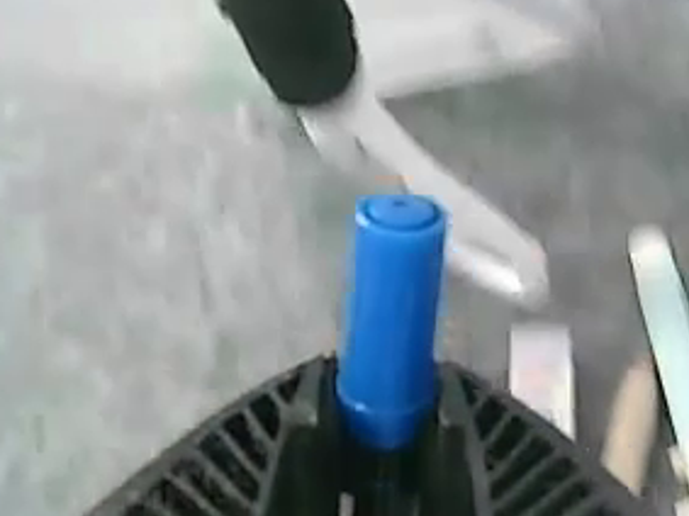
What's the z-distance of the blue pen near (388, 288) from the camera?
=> 11.7 cm.
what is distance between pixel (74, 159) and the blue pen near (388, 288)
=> 32.2 cm.
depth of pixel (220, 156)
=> 39.2 cm.
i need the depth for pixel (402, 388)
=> 12.1 cm.
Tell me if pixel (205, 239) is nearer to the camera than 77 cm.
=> Yep.
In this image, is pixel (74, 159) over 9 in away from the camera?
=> Yep.
